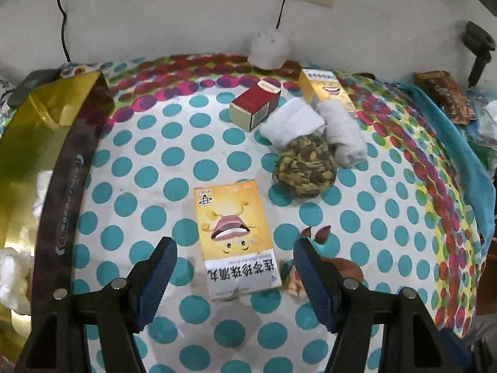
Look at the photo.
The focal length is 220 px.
Give me the width of the yellow box at <235, 236>, please. Report lengths in metres.
around 0.050 m
Depth of the yellow box at <235, 236> from the viewer in metres?
around 0.150 m
